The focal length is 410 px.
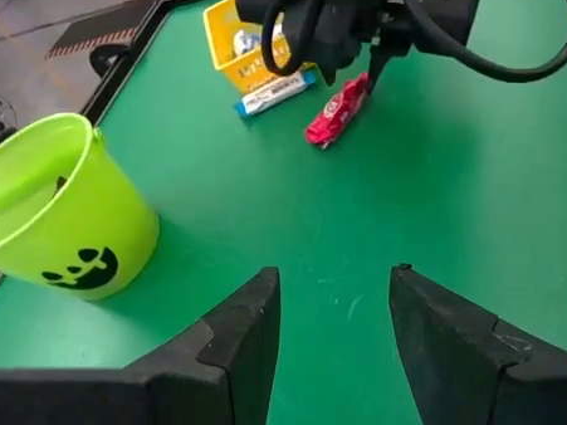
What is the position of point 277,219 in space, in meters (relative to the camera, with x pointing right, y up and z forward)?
(-0.005, -0.006, 0.355)

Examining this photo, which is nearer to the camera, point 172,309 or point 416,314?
point 416,314

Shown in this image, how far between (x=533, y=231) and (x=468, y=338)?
0.788ft

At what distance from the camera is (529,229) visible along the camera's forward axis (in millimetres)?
265

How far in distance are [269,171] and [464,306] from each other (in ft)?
1.056

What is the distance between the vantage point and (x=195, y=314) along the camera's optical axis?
33.2cm

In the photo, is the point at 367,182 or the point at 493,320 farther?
the point at 367,182

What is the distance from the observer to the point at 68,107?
9.243ft

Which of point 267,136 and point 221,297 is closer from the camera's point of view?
point 221,297

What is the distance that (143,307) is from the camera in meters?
0.358

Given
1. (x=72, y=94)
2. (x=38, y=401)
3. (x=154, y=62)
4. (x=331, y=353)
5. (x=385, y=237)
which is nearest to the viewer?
(x=38, y=401)

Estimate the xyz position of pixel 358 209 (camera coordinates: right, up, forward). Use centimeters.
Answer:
(6.1, 0.3, 32.8)

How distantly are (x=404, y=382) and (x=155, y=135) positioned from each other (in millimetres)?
402

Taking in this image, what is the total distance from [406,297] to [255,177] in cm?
31.3

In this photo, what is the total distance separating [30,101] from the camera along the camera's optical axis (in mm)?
3143

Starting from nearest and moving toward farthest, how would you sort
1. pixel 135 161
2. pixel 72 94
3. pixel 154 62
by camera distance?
pixel 135 161, pixel 154 62, pixel 72 94

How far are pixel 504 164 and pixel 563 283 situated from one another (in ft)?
0.327

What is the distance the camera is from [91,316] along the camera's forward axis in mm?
376

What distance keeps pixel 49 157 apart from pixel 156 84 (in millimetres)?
226

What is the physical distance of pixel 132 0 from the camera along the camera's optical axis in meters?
3.482

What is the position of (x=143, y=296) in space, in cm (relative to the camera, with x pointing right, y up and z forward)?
(-12.3, -7.4, 36.5)

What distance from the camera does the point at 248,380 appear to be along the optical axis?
0.070 m

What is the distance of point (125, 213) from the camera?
355 millimetres
